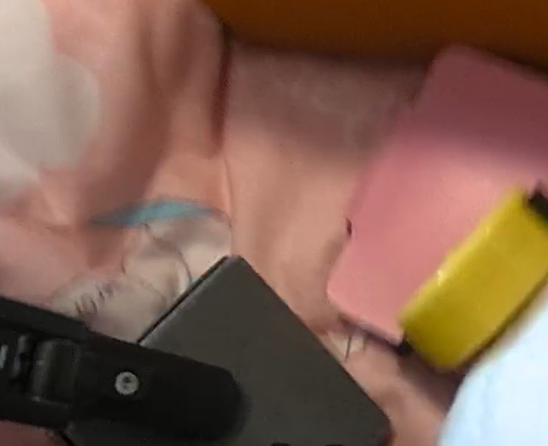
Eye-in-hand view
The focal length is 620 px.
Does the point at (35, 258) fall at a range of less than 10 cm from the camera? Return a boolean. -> false
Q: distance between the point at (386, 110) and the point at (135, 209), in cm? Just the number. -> 10.2
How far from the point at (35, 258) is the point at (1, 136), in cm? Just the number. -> 4.8
